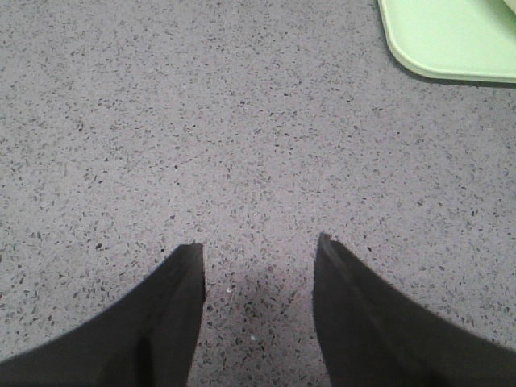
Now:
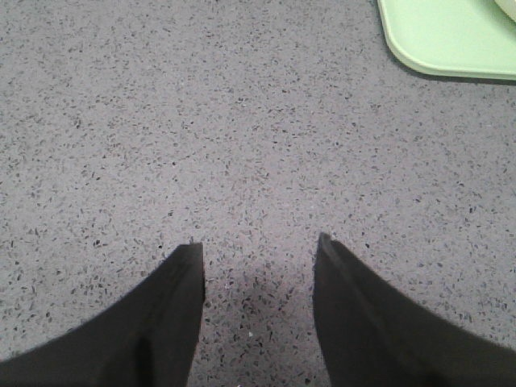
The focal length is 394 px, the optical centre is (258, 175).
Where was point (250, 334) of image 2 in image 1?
[252, 337]
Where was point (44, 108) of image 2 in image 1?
[47, 111]
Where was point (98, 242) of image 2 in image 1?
[101, 245]
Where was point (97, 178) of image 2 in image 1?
[100, 181]
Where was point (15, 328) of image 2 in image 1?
[18, 332]
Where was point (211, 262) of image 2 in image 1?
[213, 265]
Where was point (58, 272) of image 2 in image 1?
[60, 275]
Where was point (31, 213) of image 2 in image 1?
[33, 216]
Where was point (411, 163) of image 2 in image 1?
[413, 166]
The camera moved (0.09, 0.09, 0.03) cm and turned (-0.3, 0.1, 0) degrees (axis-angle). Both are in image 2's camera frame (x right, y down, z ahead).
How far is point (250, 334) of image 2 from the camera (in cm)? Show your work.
Same point in image 1: (252, 337)
Lens distortion: small
Corrected for the turn = (252, 337) rotated by (0.3, -0.1, 0) degrees = (251, 335)
Disparity in x = 251 − 250 = 1 px, too small to triangulate
Depth by eye ≈ 19.7 cm
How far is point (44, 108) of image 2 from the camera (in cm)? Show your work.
Same point in image 1: (47, 111)
Lens distortion: small
Corrected for the turn = (47, 111) rotated by (0.3, -0.1, 0) degrees = (46, 109)
Disparity in x = 46 − 44 = 2 px, too small to triangulate
Depth by eye ≈ 25.0 cm
